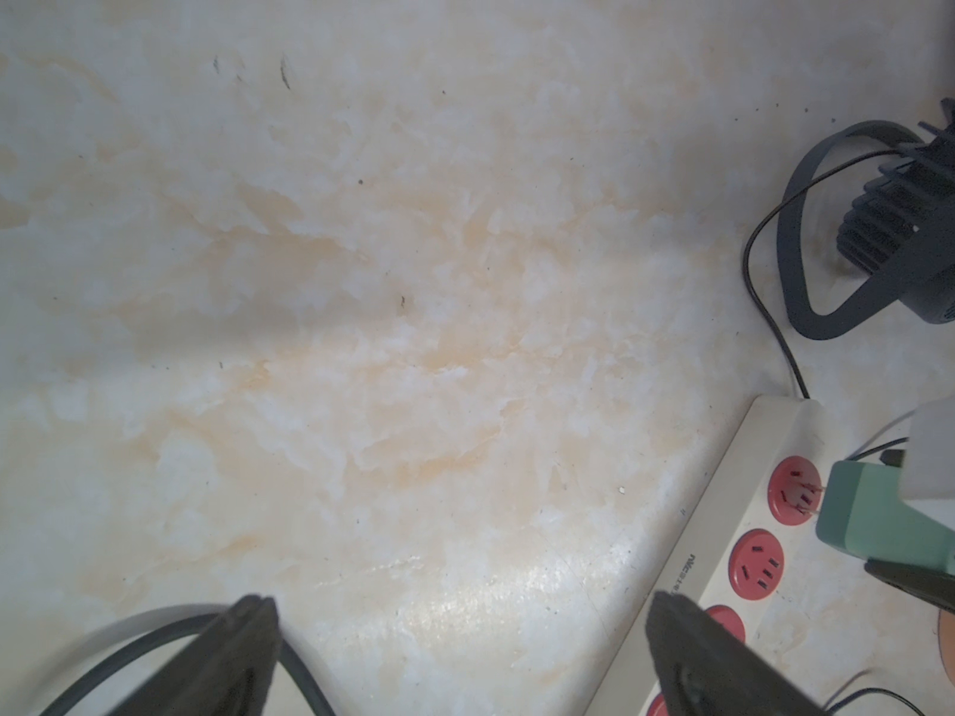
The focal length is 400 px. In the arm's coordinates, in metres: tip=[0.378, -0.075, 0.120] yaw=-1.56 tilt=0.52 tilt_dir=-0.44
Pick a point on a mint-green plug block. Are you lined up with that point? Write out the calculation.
Mint-green plug block: at (869, 525)
Going straight down, the gripper lands at: (396, 482)
Offset right in the image ~ 0.197 m
Offset up in the image ~ -0.012 m
Image right, in the arm's axes = (cos(yaw), sin(yaw)) = (cos(-1.56), sin(-1.56)) = (0.011, -1.000)
Image up, in the arm's axes = (-sin(yaw), cos(yaw)) = (1.000, 0.011)
Move = offset right * image right + offset up * image up = 0.197 * (0.011, -1.000) + (-0.012) * (1.000, 0.011) = (-0.010, -0.197) m
Target = tip + move = (0.378, -0.075) + (-0.010, -0.197) = (0.368, -0.272) m
Distance to move = sqrt((-0.010)**2 + (-0.197)**2) = 0.197 m
Lined up (within 0.02 m)? 0.197 >= 0.02, so no
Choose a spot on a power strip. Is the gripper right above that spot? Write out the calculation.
Power strip: at (730, 560)
Going straight down, the gripper lands at: (396, 482)
Offset right in the image ~ 0.177 m
Offset up in the image ~ -0.045 m
Image right, in the arm's axes = (cos(yaw), sin(yaw)) = (cos(-1.56), sin(-1.56)) = (0.011, -1.000)
Image up, in the arm's axes = (-sin(yaw), cos(yaw)) = (1.000, 0.011)
Move = offset right * image right + offset up * image up = 0.177 * (0.011, -1.000) + (-0.045) * (1.000, 0.011) = (-0.043, -0.177) m
Target = tip + move = (0.378, -0.075) + (-0.043, -0.177) = (0.335, -0.252) m
Distance to move = sqrt((-0.043)**2 + (-0.177)**2) = 0.182 m
Lined up (within 0.02 m)? 0.182 >= 0.02, so no
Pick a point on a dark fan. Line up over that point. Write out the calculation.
Dark fan: at (924, 230)
Going straight down, the gripper lands at: (396, 482)
Offset right in the image ~ 0.235 m
Offset up in the image ~ 0.111 m
Image right, in the arm's axes = (cos(yaw), sin(yaw)) = (cos(-1.56), sin(-1.56)) = (0.011, -1.000)
Image up, in the arm's axes = (-sin(yaw), cos(yaw)) = (1.000, 0.011)
Move = offset right * image right + offset up * image up = 0.235 * (0.011, -1.000) + 0.111 * (1.000, 0.011) = (0.114, -0.234) m
Target = tip + move = (0.378, -0.075) + (0.114, -0.234) = (0.492, -0.309) m
Distance to move = sqrt(0.114**2 + (-0.234)**2) = 0.260 m
Lined up to begin with (within 0.02 m)? 0.260 >= 0.02, so no
